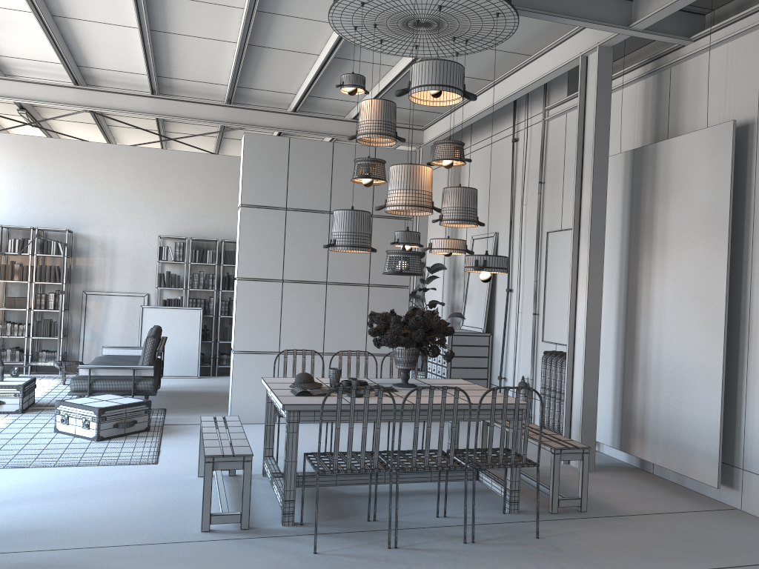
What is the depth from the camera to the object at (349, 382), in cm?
520.7
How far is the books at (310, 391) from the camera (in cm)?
468.0
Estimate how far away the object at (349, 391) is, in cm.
489.0
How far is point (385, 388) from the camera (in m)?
5.08
